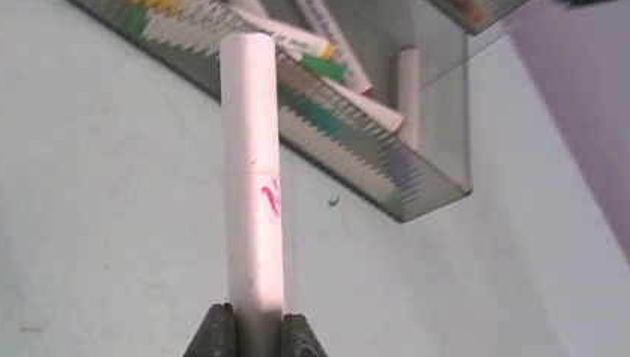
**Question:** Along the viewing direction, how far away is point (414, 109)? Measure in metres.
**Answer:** around 0.440 m

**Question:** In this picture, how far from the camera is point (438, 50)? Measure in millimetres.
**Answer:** around 457 mm

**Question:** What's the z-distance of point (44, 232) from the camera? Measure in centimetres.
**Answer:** around 23.7 cm

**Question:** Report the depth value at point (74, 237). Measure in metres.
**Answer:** around 0.245 m

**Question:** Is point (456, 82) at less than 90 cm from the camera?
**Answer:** yes

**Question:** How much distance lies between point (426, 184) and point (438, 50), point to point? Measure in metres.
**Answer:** around 0.127 m

